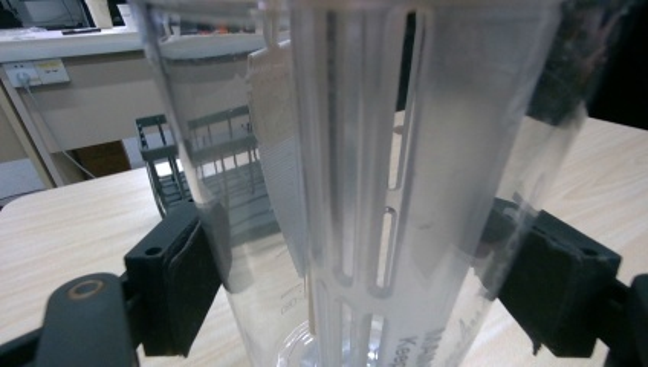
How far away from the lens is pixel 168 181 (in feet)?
1.074

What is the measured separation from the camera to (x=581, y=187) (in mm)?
367

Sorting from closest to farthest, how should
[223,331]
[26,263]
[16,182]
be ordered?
[223,331]
[26,263]
[16,182]

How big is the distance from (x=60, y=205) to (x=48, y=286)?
0.149 metres

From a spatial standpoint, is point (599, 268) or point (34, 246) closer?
point (599, 268)

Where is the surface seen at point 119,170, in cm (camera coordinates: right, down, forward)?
(-111.9, -7.4, 180.8)

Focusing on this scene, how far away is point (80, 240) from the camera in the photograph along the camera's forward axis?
0.313 m

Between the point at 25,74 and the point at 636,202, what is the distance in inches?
66.50

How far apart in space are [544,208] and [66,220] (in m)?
0.492

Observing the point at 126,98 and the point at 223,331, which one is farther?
the point at 126,98

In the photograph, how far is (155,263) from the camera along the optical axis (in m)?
0.064

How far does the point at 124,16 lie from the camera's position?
1368 mm

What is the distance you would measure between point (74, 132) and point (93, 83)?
22.5cm

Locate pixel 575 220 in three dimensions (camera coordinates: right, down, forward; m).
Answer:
(0.239, 0.035, 0.313)

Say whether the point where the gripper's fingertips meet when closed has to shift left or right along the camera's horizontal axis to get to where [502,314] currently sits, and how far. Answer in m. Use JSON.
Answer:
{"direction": "right", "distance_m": 0.112}

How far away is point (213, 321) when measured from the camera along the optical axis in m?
0.226

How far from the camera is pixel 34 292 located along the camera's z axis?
0.843ft

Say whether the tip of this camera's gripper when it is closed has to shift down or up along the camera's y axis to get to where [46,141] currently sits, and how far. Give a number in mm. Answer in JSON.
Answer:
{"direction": "up", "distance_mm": 179}

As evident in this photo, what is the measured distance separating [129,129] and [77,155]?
1.417ft

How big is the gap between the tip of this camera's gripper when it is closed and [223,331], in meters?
0.158

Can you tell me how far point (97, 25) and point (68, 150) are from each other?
2.072 ft

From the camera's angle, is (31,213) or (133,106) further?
(133,106)

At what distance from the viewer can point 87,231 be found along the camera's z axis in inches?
12.84

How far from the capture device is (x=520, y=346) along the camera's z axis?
8.05 inches

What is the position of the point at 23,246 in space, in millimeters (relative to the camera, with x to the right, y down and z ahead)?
(-282, 59, 309)

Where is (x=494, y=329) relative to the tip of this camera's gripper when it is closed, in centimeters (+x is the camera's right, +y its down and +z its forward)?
(10.1, 8.7, 10.1)

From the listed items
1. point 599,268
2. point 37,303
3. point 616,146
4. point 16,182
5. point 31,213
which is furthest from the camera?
point 16,182
